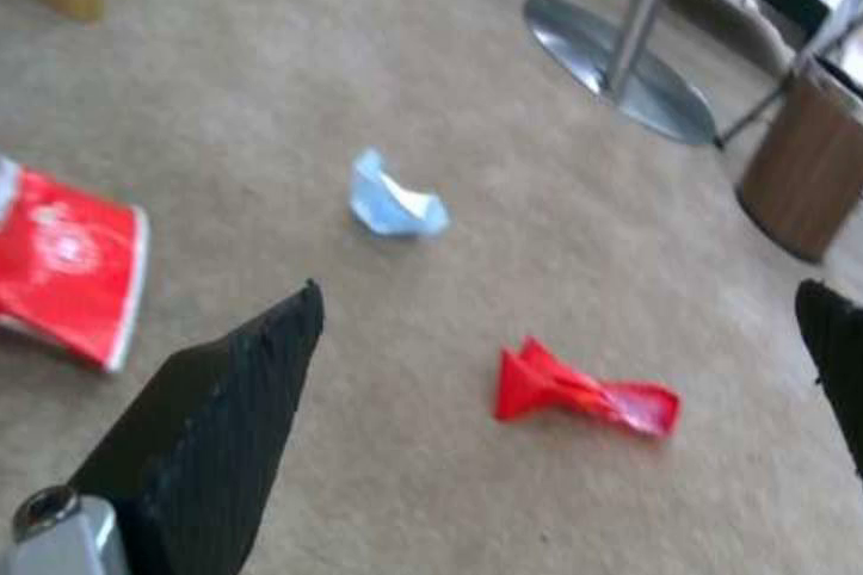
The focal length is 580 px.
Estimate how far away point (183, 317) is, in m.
0.455
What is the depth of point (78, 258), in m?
0.405
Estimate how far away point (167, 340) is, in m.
0.437
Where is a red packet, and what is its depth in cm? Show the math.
Pixel: (55, 260)
Opposite edges: (32, 334), (84, 193)
Span in the image = √((84 − 32)² + (334 − 193)²) = 150 px
True span ≈ 10.6 cm
Depth = focal length × true span ÷ span in the image = 580 × 10.6 ÷ 150 = 41.0 cm
